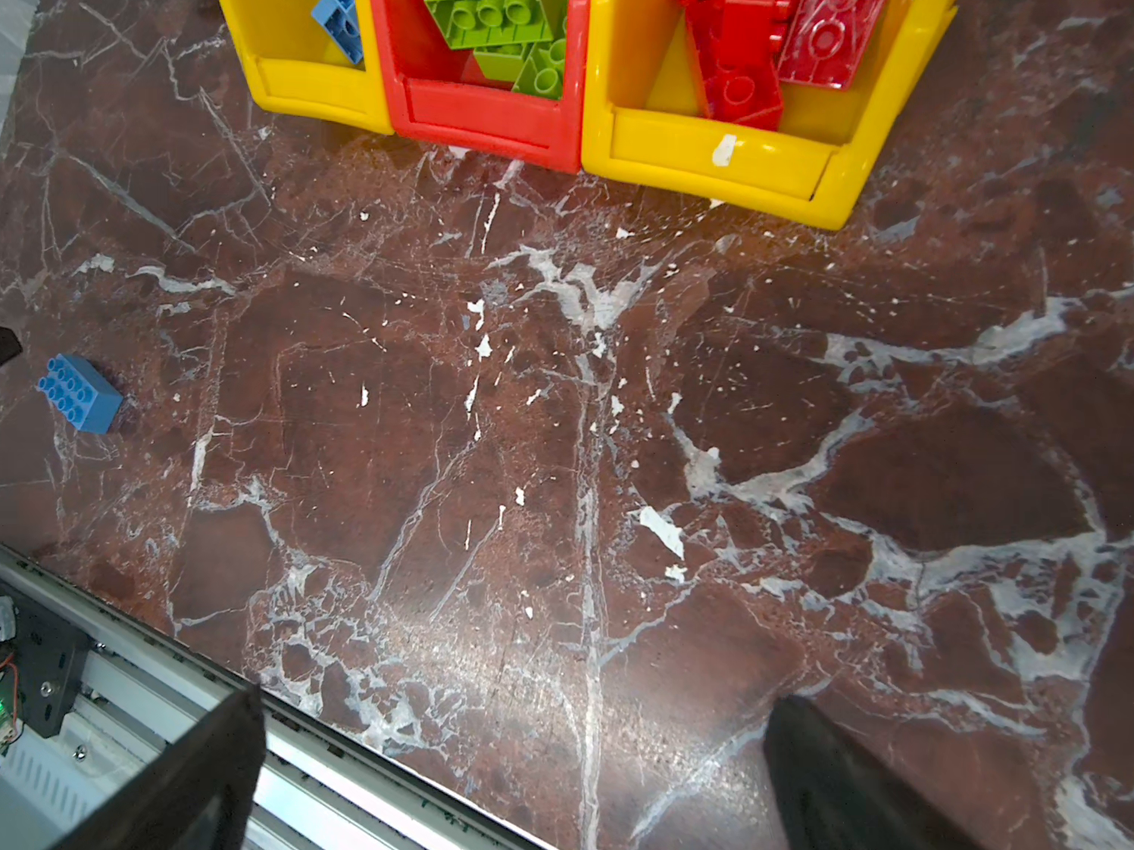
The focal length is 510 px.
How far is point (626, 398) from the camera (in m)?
0.260
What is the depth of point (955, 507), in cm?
20.8
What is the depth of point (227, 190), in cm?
38.6
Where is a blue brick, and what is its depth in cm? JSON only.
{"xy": [84, 397], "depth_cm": 38.2}
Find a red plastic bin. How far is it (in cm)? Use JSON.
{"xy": [478, 116], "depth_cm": 26.9}
